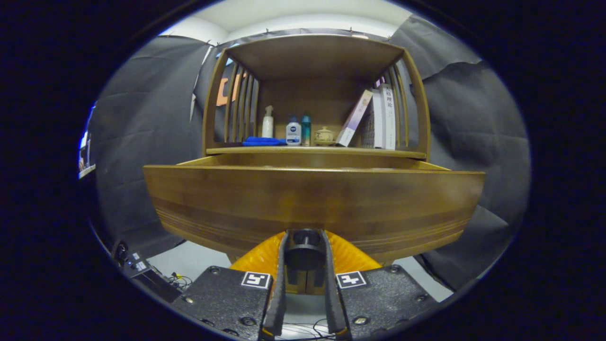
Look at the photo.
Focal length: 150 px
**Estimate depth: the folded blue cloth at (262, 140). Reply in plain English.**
The camera is 51.4 centimetres from the folded blue cloth at (262, 140).

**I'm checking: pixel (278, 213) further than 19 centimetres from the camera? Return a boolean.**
false

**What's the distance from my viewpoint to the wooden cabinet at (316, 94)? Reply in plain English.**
I'd say 60.4 centimetres.

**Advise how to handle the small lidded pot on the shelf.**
Grip it gently and keep it upright.

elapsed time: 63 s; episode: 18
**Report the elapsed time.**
63 s

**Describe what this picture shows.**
A two-fingered gripper is in front of a wooden cabinet with a pulled-out drawer and a shelf holding bottles, a small lidded pot, a blue item and some upright boxes or books.

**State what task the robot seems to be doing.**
The gripper seems to be opening or closing a wooden drawer.

